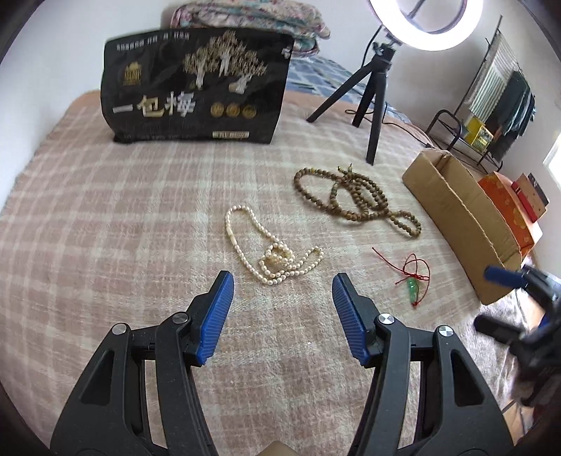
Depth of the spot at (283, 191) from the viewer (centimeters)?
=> 22.7 cm
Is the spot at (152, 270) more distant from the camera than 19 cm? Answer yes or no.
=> No
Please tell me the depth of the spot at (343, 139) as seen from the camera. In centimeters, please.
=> 34.2 cm
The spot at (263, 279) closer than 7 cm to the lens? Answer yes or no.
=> No
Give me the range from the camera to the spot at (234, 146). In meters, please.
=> 0.258 m
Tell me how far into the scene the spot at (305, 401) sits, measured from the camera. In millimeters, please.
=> 112 mm
